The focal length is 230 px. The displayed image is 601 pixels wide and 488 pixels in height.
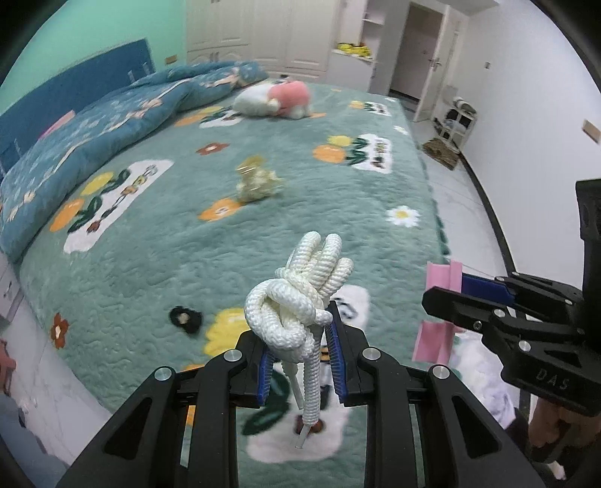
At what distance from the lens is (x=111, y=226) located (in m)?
0.344

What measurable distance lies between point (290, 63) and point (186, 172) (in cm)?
197.6

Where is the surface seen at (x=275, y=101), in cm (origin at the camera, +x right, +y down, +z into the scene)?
(-7.7, -50.1, 61.5)

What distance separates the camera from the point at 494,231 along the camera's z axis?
1267mm

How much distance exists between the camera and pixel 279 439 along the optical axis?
0.191 m

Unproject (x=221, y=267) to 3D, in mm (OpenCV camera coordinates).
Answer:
(-110, 13, 315)

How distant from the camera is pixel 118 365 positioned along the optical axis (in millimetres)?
213

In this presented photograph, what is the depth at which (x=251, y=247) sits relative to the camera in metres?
0.342

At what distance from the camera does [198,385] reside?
65 mm

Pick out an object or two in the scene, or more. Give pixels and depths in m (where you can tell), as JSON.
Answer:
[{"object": "crumpled yellowish paper ball", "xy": [257, 184], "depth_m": 0.368}, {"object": "blue quilt", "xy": [105, 128]}, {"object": "knotted white rope", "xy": [297, 300]}, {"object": "green flowered blanket", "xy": [369, 240], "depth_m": 0.356}, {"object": "white-and-pink plush toy", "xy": [274, 100], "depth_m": 0.615}]

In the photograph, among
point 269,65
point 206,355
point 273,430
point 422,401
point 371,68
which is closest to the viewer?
point 422,401

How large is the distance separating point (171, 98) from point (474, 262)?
5.498 feet

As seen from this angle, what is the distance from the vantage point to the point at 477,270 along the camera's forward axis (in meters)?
1.027

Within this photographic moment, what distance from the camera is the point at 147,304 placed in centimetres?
26.8

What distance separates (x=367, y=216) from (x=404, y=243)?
0.083 m

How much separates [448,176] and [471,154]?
59.4cm

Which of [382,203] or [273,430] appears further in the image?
[382,203]

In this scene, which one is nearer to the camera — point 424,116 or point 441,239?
point 441,239
